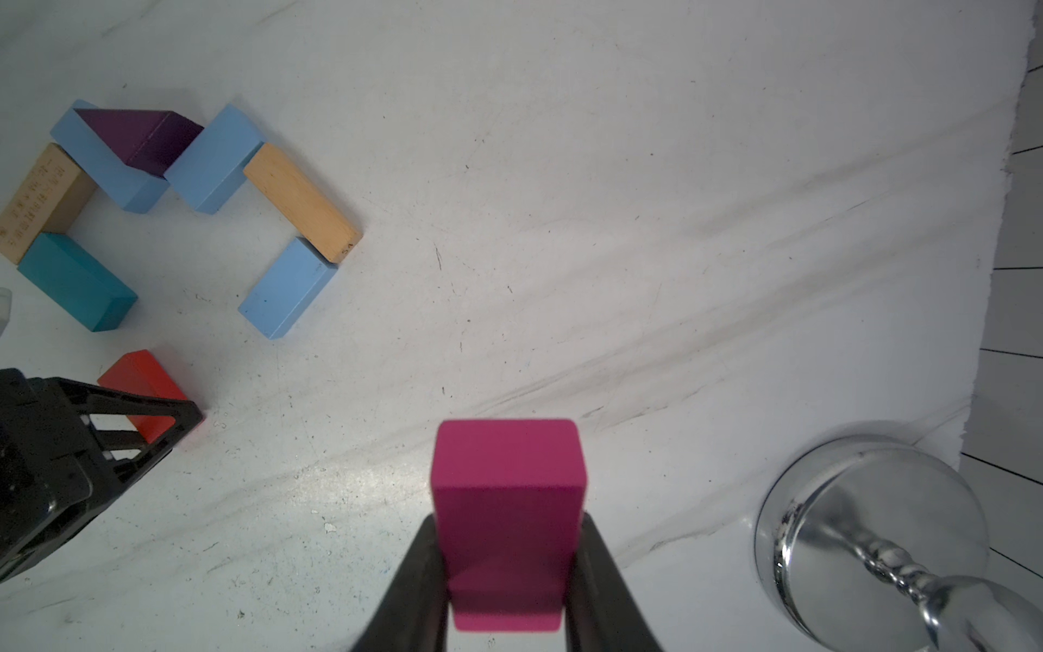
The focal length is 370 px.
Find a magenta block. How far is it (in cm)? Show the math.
Location: (509, 479)
Endpoints: (436, 526), (579, 525)
Span in pixels = √((579 − 436)² + (526 − 525)²) = 143 px
Actual span ≈ 2.7 cm
Depth = focal length × actual span ÷ span in pixels = 370 × 2.7 ÷ 143 = 7.0 cm
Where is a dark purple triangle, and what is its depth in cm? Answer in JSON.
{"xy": [140, 137], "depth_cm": 21.3}
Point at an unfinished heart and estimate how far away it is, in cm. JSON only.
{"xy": [212, 161], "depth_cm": 22.7}
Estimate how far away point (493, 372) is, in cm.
25.7
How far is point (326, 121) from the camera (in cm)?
24.0
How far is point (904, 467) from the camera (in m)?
0.24
